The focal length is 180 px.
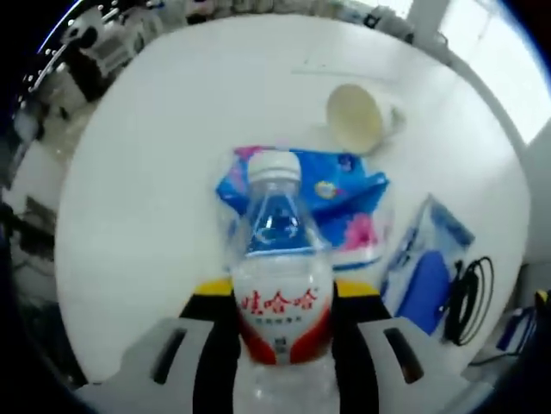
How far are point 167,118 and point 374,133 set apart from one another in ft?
0.834

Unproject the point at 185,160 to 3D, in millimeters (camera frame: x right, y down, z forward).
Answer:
(-103, -44, 172)

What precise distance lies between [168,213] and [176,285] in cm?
6.7

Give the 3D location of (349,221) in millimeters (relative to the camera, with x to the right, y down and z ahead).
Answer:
(56, 16, 145)

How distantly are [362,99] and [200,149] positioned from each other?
0.171 metres

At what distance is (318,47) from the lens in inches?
12.00

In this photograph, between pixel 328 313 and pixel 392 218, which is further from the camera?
pixel 392 218

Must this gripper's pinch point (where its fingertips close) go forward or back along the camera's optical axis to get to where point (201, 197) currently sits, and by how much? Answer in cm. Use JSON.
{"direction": "forward", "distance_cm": 3.4}

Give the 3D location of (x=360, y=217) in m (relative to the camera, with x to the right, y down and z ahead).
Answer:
(0.066, 0.013, 0.146)

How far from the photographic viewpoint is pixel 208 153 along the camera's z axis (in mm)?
176

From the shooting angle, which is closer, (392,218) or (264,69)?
(392,218)

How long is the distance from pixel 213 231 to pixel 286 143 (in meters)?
0.114

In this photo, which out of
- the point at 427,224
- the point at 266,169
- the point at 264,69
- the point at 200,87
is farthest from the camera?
the point at 264,69

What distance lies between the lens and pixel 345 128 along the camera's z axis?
171mm

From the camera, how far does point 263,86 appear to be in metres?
0.224

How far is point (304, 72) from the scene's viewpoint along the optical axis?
24.7cm

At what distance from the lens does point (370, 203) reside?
136mm

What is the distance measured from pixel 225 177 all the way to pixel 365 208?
11.1 cm

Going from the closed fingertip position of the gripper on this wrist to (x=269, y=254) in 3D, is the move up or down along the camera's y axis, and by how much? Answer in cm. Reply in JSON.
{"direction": "up", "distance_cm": 2.9}

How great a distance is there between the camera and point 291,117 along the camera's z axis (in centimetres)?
20.2

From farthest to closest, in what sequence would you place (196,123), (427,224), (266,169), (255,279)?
1. (196,123)
2. (427,224)
3. (266,169)
4. (255,279)

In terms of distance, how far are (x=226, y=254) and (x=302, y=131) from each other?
0.492ft

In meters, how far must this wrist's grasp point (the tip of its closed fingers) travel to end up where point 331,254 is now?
0.045

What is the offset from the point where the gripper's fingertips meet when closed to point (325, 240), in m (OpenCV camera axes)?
(0.036, -0.021, 0.016)

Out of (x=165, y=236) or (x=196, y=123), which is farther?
(x=196, y=123)

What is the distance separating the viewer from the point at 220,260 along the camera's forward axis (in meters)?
0.140

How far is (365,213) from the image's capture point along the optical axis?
0.145 m
